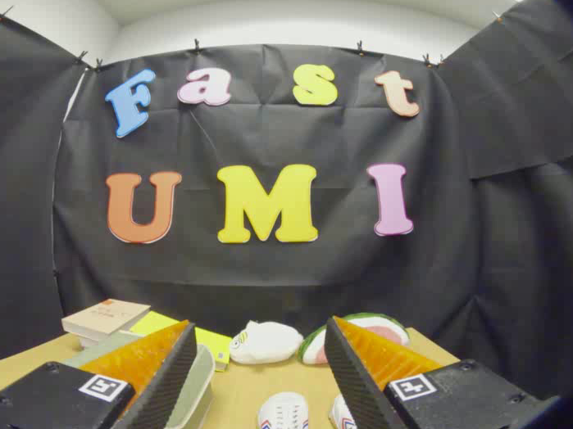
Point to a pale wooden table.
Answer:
(234,413)

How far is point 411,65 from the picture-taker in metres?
0.98

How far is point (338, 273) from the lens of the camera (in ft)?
2.86

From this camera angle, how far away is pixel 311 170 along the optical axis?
909 mm

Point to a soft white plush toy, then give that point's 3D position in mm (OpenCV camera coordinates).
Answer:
(266,342), at (-43, 353, 564)

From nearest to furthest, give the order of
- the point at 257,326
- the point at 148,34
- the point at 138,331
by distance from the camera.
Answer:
the point at 138,331
the point at 257,326
the point at 148,34

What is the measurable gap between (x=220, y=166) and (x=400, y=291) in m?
0.84

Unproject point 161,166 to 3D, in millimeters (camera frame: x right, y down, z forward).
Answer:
(-456, -204, 877)

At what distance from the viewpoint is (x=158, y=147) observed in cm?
88.4

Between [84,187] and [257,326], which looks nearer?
[257,326]

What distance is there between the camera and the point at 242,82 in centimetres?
93.3

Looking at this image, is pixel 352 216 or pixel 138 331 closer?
pixel 138 331

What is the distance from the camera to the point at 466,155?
3.021ft

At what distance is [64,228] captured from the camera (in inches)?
29.96

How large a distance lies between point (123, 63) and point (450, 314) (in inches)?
78.49

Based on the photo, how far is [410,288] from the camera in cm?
88.7

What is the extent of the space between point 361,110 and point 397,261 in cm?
67.1

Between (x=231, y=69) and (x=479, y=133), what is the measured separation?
1.09 metres

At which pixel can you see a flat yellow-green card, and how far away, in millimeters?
(206, 339), 599 millimeters

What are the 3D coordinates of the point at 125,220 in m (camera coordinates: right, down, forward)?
(-0.585, 0.026, 0.835)

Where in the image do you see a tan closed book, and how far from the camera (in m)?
(105, 318), 0.494 m
